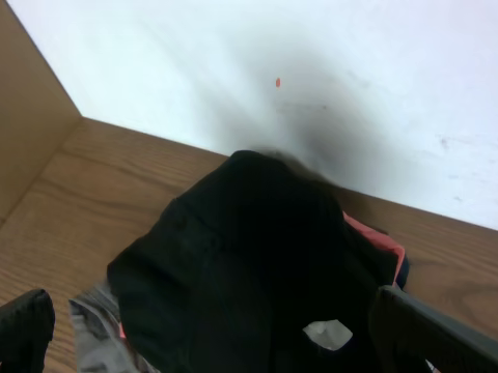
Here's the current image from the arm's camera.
(1) Q: how far are the fingertips from the grey garment located at (107,355)?
Solution: approximately 10.2 inches
(2) In which lateral direction, left or right, does the black garment located at (252,264) sit relative to the gripper?
Solution: right
(3) Along the tool's pointing axis, how far past the tip is the black garment located at (252,264)?
Solution: approximately 6.2 inches
